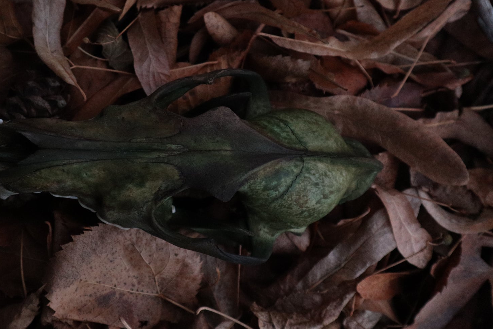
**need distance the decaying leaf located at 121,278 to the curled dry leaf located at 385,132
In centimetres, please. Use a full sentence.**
Going straight from the decaying leaf located at 121,278 to the curled dry leaf located at 385,132 covers 11.4 centimetres.

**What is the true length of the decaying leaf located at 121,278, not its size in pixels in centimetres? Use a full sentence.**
Lengthwise, the decaying leaf located at 121,278 comes in at around 5.6 centimetres.

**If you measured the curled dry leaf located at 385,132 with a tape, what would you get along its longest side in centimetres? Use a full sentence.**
At its longest, the curled dry leaf located at 385,132 measures roughly 8.0 centimetres.

